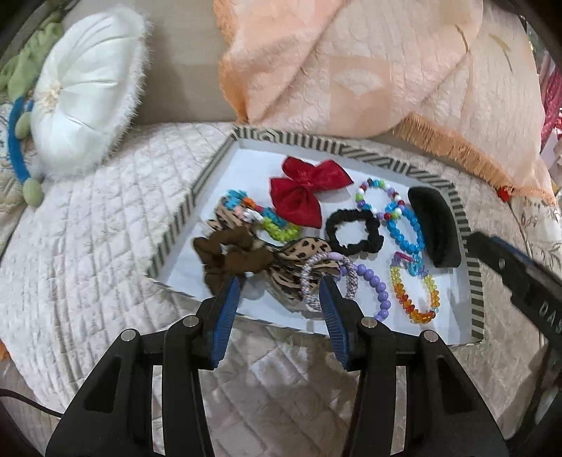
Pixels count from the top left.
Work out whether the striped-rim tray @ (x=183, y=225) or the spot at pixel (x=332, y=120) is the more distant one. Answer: The spot at pixel (x=332, y=120) is deeper.
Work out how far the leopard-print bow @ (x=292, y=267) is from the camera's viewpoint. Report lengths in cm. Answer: It's 16.8 cm away.
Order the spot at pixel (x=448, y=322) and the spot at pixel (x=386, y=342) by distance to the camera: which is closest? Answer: The spot at pixel (x=386, y=342) is nearer.
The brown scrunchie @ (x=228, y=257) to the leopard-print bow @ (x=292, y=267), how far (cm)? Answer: Just about 5.0 cm.
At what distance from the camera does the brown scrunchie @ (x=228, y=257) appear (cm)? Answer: Roughly 15.6 cm from the viewpoint.
